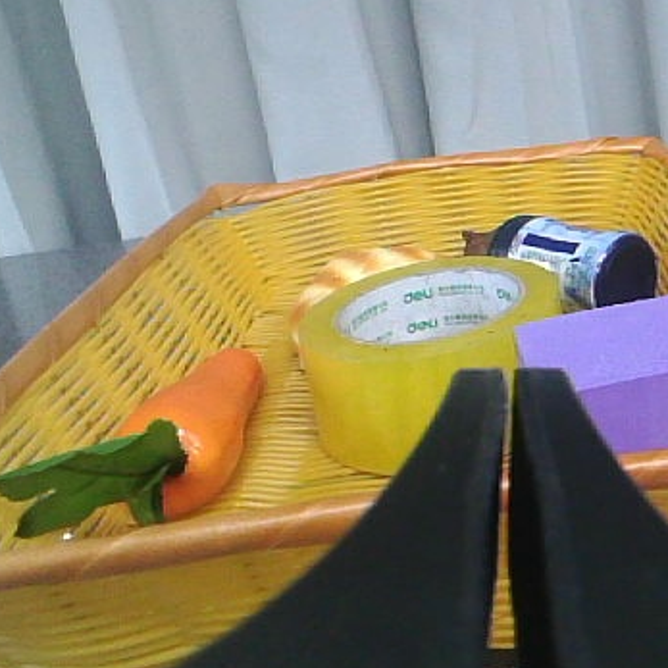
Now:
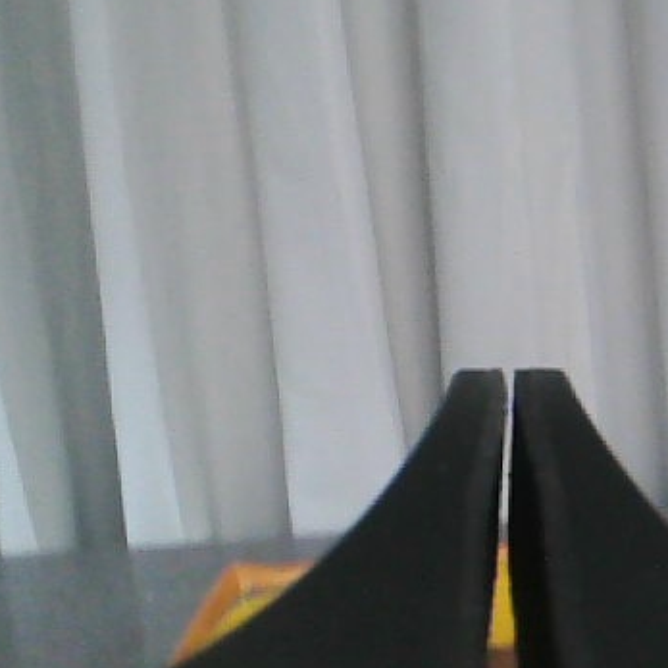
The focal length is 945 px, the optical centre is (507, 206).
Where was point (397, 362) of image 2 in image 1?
[371, 31]
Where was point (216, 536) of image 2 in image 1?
hidden
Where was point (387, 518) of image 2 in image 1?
on the gripper
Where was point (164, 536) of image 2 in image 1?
[157, 226]
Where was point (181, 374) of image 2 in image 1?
[151, 60]
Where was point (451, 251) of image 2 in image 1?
out of view
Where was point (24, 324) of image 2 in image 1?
out of view
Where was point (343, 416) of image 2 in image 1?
[321, 88]
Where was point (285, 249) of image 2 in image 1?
out of view
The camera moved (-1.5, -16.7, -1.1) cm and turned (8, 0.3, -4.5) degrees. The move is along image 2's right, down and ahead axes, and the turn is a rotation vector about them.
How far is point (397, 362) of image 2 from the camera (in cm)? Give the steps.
Same point in image 1: (371, 31)
Lens distortion: small
Corrected for the turn = (371, 31) rotated by (-8, -0.3, 4.5) degrees = (377, 155)
Shift in y = 155 - 362 = -207 px
Pixels from centre = 155 - 206 = -51 px
Depth = (focal length × move down - pixels from centre × move ahead) / shift = (945 × (-16.7) - (-51) × (-1.1)) / (-207) = (-15781.5 - 56.1) / (-207) = -15837.6 / (-207) = 76.5 cm
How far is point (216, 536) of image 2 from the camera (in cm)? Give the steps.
Same point in image 1: hidden, so can't triangulate
Estimated depth ≈ 80.2 cm
